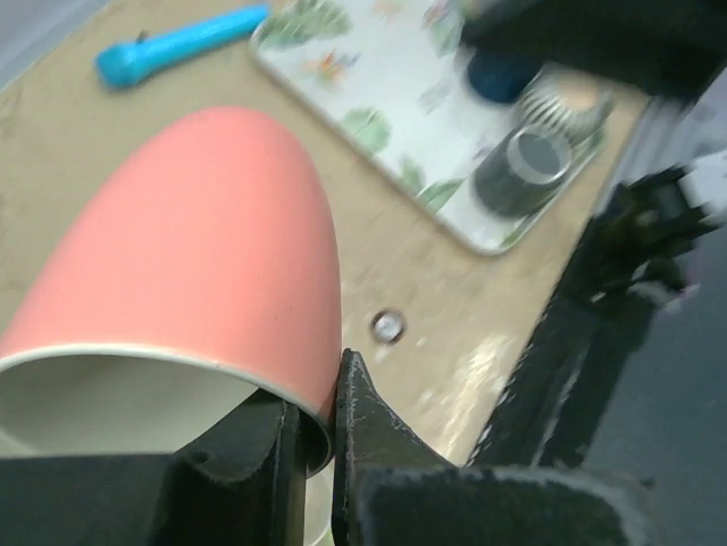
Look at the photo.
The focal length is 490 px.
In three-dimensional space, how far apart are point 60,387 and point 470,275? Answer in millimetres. 517
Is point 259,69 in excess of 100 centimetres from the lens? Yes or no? No
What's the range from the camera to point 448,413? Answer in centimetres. 53.8
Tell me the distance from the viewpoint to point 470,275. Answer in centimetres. 59.8
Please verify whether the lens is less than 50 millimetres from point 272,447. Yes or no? No
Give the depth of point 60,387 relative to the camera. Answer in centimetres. 12.7
